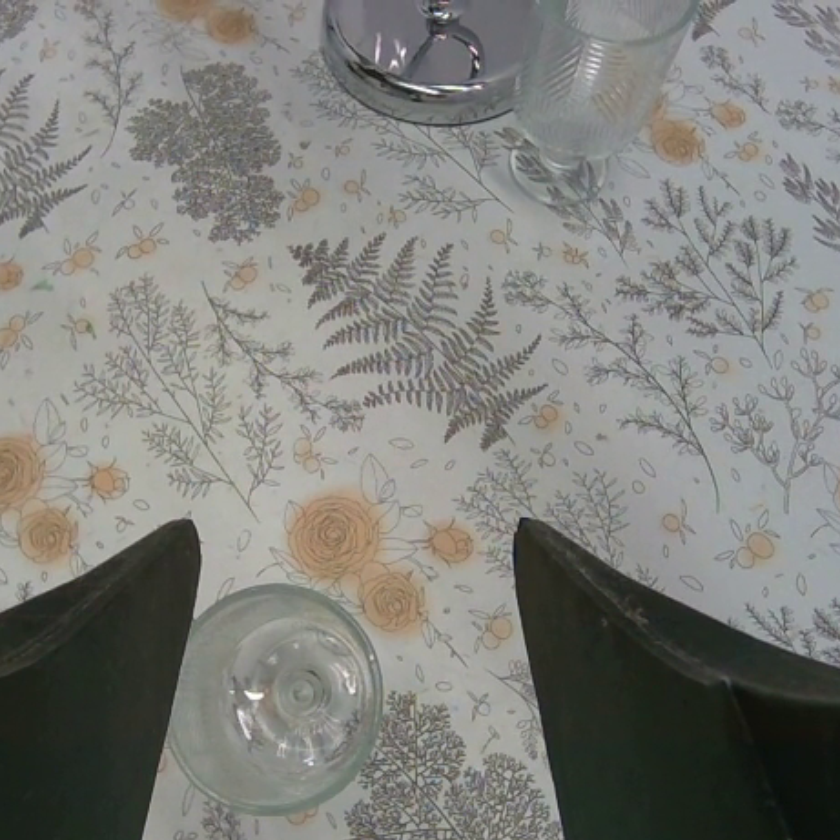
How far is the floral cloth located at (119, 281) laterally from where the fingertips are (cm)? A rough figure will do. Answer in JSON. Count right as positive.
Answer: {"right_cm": -13}
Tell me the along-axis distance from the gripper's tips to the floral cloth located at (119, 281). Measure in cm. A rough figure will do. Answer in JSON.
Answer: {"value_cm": 24}
